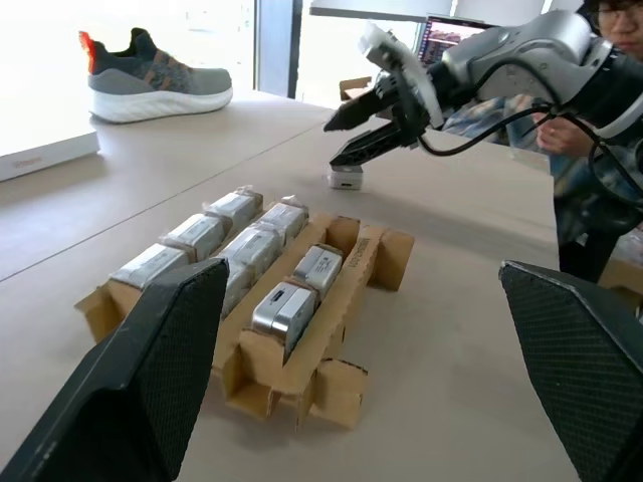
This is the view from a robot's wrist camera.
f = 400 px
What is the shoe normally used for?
It is worn on the foot for walking or running.
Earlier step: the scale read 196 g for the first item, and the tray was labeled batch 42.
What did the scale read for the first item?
The scale read 196 g for the first item.
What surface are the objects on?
A light-colored tabletop.
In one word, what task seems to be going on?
Packing
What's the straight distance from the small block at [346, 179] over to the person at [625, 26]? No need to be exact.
90 centimetres.
